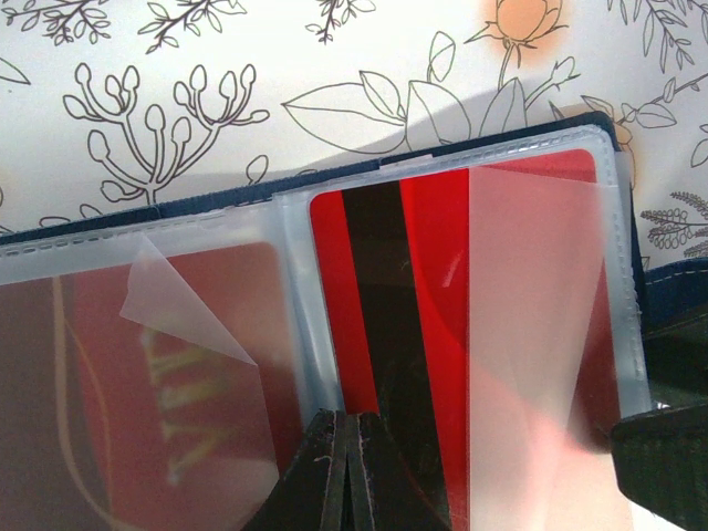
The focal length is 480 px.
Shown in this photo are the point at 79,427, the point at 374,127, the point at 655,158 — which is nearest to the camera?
the point at 79,427

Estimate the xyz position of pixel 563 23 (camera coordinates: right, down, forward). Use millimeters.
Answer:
(48, -55, 109)

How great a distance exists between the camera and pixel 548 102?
0.110 metres

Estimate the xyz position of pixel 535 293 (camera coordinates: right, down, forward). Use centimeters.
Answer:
(3.5, 0.5, 9.3)

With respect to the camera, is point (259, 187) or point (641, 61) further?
point (641, 61)

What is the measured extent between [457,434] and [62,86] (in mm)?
99

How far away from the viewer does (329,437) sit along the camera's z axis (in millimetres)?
80

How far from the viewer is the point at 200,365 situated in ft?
0.266

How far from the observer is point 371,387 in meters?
0.095

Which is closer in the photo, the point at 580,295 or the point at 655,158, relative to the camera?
the point at 580,295

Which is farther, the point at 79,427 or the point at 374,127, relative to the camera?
the point at 374,127

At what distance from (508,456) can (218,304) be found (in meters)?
0.065

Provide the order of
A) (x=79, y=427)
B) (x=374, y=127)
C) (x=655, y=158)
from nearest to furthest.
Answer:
(x=79, y=427) < (x=374, y=127) < (x=655, y=158)

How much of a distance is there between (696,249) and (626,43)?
2.16 inches

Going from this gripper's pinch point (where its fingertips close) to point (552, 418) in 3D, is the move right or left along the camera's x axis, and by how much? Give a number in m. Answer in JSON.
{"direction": "right", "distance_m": 0.041}

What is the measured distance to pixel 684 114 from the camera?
0.395 ft

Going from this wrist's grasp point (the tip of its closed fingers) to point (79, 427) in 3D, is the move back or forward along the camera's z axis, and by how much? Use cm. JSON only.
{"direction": "back", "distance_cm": 2.0}

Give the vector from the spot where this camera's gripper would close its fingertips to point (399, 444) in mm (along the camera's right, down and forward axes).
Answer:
(10, 2, 2)

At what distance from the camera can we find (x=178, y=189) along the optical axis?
0.090 meters

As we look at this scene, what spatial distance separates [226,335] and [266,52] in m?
0.055

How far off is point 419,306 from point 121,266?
0.054 meters

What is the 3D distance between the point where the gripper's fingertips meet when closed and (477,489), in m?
0.028

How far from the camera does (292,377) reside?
0.089 meters

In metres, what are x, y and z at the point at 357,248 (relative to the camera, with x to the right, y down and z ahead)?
(0.001, -0.003, 0.091)

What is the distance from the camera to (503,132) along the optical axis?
0.107 m

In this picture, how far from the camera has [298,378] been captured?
90 mm
